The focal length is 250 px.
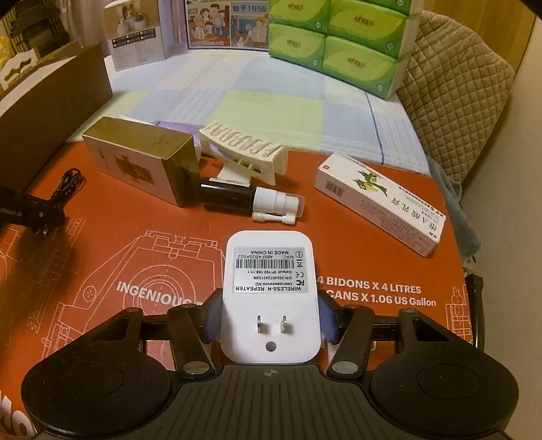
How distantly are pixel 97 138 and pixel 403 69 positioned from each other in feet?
1.569

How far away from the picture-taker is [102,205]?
0.223m

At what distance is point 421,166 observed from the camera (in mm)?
271

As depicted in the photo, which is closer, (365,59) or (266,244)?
(266,244)

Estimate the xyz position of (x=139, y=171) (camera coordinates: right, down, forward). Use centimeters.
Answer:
(-12.1, -5.7, 20.7)

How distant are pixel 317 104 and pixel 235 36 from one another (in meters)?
0.316

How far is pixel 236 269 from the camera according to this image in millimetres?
140

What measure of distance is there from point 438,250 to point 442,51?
544 mm

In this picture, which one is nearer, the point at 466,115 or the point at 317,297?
the point at 317,297

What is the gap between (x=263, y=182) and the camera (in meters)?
0.239

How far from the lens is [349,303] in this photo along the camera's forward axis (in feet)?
0.591

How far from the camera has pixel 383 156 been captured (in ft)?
0.897

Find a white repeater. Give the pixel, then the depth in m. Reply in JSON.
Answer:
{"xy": [269, 287], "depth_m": 0.135}

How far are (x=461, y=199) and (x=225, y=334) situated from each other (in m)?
0.946

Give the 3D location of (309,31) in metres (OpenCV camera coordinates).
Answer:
(0.069, -0.361, 0.343)

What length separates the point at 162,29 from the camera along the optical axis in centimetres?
38.4

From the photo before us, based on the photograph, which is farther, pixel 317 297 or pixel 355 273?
pixel 355 273

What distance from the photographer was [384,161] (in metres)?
0.269
